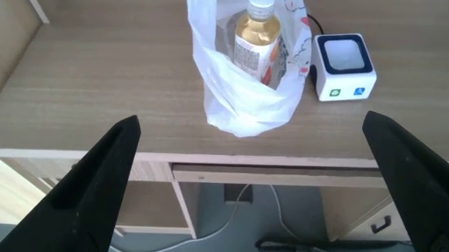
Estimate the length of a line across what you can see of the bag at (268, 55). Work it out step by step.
Physical span ~ 18.8 cm
Edge pixels: (192, 55), (310, 55)
Apparent span = 310 - 192 = 118 px
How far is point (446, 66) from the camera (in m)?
0.600
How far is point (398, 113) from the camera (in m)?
0.528
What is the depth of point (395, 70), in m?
0.589
